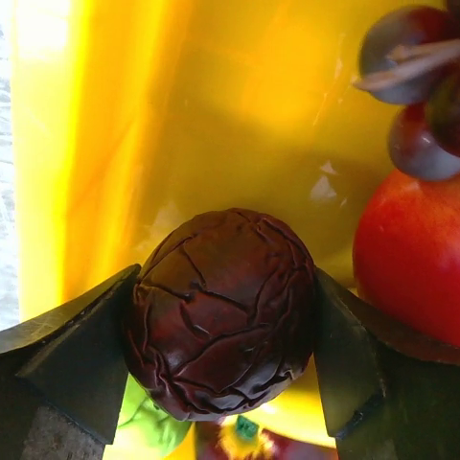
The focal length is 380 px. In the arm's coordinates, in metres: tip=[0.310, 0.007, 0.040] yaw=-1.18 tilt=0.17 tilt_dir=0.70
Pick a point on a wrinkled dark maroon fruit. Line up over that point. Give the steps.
Wrinkled dark maroon fruit: at (219, 335)
Where the gripper would land: (222, 274)
Error right in the image ~ 0.003 m
Error up in the image ~ 0.020 m, ignoring height (the point only appears below the landing spot because of the viewpoint)
Image right, in the arm's axes = (cos(yaw), sin(yaw)) = (cos(-1.18), sin(-1.18)) = (0.381, -0.925)
Image up, in the arm's axes = (-sin(yaw), cos(yaw)) = (0.925, 0.381)
Move = error right * image right + error up * image up = 0.003 * (0.381, -0.925) + 0.020 * (0.925, 0.381) = (0.020, 0.005) m
Target = tip + move = (0.310, 0.007) + (0.020, 0.005) = (0.330, 0.012) m
Distance to move = sqrt(0.020**2 + 0.005**2) = 0.021 m
Lined up before moving (within 0.02 m)? 0.021 >= 0.02, so no
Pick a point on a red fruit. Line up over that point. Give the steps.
Red fruit: at (449, 259)
Where the gripper would land: (222, 274)
Error right in the image ~ 0.062 m
Error up in the image ~ 0.041 m
Image right, in the arm's axes = (cos(yaw), sin(yaw)) = (cos(-1.18), sin(-1.18)) = (0.381, -0.925)
Image up, in the arm's axes = (-sin(yaw), cos(yaw)) = (0.925, 0.381)
Move = error right * image right + error up * image up = 0.062 * (0.381, -0.925) + 0.041 * (0.925, 0.381) = (0.062, -0.042) m
Target = tip + move = (0.310, 0.007) + (0.062, -0.042) = (0.372, -0.035) m
Distance to move = sqrt(0.062**2 + (-0.042)**2) = 0.075 m
Lined up before moving (within 0.02 m)? 0.075 >= 0.02, so no
